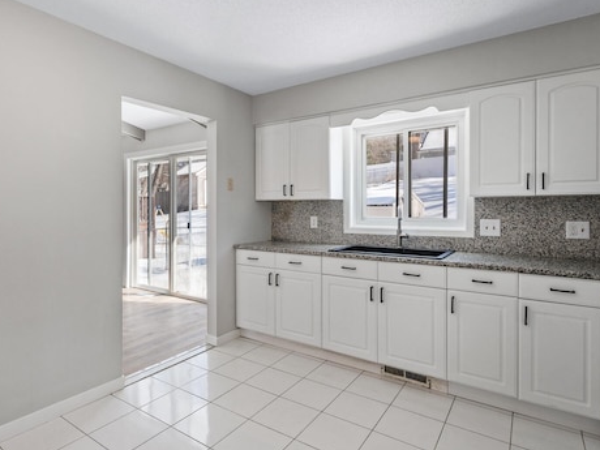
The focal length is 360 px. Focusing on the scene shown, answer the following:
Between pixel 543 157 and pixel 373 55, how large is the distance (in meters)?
1.37

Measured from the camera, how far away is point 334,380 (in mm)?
2751

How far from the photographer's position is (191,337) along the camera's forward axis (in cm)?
351

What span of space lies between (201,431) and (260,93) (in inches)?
118

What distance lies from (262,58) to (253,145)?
3.52ft

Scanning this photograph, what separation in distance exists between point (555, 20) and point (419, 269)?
69.5 inches

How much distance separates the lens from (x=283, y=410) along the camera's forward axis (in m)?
2.31

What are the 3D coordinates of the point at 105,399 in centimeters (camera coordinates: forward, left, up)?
(236, 131, -117)

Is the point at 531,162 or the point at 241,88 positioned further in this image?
the point at 241,88

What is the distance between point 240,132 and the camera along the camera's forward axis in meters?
3.58

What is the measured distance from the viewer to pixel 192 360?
2995 millimetres

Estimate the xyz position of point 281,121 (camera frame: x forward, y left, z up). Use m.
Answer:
(3.57, 0.20, 1.02)

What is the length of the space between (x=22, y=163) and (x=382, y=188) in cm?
280

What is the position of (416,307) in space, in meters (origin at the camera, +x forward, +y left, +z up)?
(2.61, -0.80, -0.57)

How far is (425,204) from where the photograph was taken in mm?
3255

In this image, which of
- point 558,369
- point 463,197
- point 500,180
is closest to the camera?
point 558,369

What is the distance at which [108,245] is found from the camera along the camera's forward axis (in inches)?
95.5

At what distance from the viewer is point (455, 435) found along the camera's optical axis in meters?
2.12

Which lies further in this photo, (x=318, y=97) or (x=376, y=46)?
(x=318, y=97)

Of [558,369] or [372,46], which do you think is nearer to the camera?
[558,369]

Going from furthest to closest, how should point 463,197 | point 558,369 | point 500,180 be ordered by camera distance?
point 463,197
point 500,180
point 558,369

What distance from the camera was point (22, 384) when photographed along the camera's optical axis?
198cm

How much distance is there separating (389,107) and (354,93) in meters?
0.34
